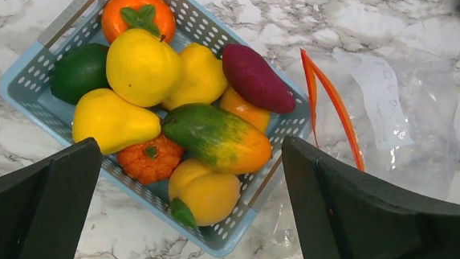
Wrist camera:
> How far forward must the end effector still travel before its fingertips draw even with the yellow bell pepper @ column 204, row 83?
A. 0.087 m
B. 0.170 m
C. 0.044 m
B
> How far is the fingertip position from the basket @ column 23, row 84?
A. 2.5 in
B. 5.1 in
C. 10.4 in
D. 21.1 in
C
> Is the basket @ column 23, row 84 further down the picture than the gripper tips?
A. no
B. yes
A
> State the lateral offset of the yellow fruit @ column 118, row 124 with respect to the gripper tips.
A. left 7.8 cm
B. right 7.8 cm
A
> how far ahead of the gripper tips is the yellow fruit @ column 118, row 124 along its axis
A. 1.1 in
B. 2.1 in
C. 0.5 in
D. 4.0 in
D
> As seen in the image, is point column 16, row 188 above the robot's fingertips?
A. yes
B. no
B
